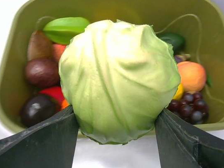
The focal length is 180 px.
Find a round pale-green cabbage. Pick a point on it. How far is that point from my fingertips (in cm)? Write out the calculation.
Where the fingertips would meet: at (116, 109), depth ≈ 14.9 cm
Round pale-green cabbage: at (117, 80), depth ≈ 10.7 cm
Forward = object depth − fingertip depth = 10.7 − 14.9 = -4.2 cm
Right of the fingertips ≈ 0.1 cm
Down from the fingertips ≈ -2.3 cm
Total distance = √(forward² + right² + down²) = √((-4.2)² + 0.1² + (-2.3)²) = 4.8 cm
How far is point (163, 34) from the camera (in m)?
0.441
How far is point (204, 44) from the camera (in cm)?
38.4
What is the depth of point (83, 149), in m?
0.377
